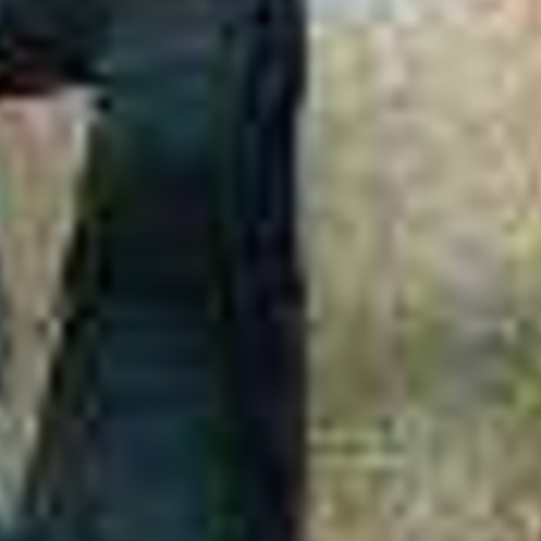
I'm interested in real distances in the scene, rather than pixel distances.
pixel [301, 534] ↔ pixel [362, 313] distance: 68 millimetres
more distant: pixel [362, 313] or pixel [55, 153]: pixel [362, 313]
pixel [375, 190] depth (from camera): 379 millimetres
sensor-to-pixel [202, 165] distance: 166 millimetres
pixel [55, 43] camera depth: 217 millimetres
